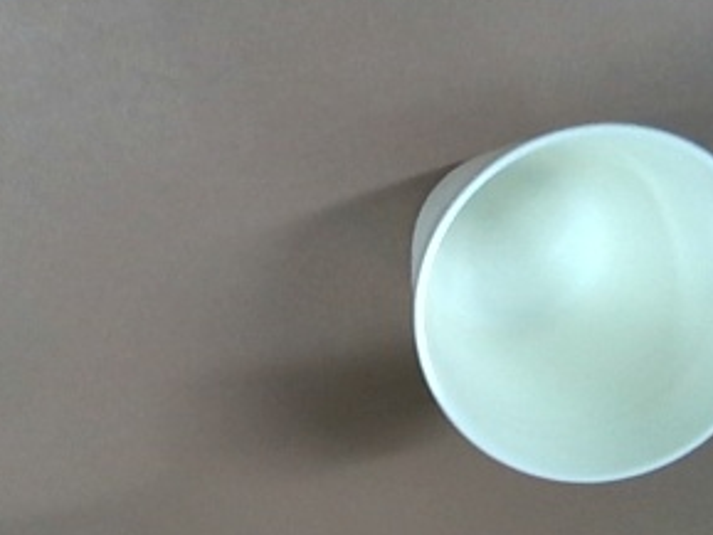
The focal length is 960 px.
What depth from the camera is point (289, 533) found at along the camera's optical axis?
0.298 m

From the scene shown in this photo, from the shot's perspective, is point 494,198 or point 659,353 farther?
point 494,198

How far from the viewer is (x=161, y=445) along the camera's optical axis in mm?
290

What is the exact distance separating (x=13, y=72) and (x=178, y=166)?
55 mm

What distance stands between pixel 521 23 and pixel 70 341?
0.161m

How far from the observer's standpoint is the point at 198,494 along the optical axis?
0.294m

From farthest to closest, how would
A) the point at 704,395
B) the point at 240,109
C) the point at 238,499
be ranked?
the point at 238,499 → the point at 240,109 → the point at 704,395

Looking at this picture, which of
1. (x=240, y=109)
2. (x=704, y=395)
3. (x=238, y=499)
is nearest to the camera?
(x=704, y=395)

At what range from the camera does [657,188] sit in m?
0.241

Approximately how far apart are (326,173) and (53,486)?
12.8 cm

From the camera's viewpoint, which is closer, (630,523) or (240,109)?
(240,109)

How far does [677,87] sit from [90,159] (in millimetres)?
170

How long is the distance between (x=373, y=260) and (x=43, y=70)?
111 mm

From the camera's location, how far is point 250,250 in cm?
28.1

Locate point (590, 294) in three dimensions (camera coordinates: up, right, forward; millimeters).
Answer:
(-8, 66, 279)

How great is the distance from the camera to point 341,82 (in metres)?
0.274

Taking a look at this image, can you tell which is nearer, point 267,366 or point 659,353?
point 659,353

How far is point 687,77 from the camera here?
281mm

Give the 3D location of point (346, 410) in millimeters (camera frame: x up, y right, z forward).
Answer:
(-43, -4, 292)

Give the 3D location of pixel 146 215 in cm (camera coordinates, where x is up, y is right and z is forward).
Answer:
(1.5, -6.2, 27.7)

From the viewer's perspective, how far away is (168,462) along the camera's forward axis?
0.291m

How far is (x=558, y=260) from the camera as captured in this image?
0.284m
